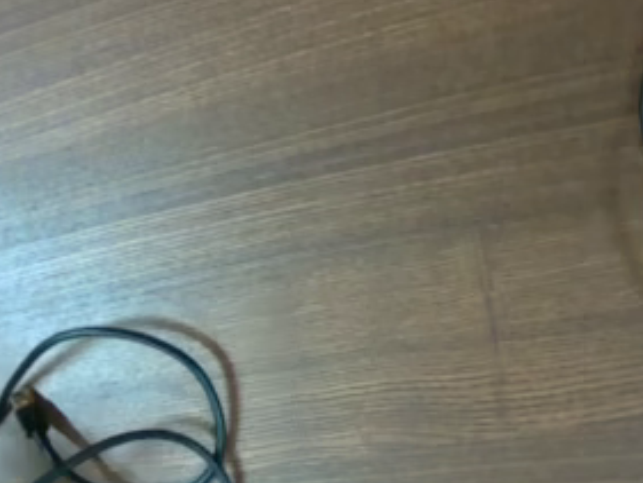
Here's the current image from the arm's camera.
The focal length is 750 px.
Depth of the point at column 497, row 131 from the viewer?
38.0 centimeters
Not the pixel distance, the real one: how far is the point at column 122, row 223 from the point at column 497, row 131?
21.6 centimeters
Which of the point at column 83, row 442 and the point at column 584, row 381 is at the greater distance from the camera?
the point at column 83, row 442
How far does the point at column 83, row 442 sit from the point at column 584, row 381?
28.3 centimeters
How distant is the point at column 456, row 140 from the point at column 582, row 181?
6.4 centimeters
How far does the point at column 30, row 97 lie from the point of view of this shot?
45.1 centimeters
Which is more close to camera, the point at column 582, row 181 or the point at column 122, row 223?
the point at column 582, row 181
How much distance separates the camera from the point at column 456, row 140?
38.4 centimeters
